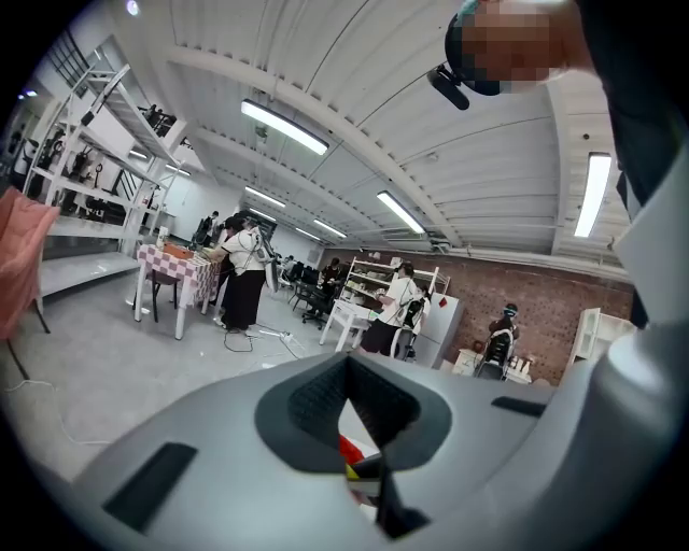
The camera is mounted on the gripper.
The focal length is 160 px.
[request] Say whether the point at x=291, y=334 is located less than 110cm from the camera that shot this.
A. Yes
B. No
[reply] B
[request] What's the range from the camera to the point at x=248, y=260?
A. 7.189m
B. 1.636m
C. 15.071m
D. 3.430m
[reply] B
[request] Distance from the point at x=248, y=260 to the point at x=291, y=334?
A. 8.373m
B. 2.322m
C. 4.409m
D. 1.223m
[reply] D
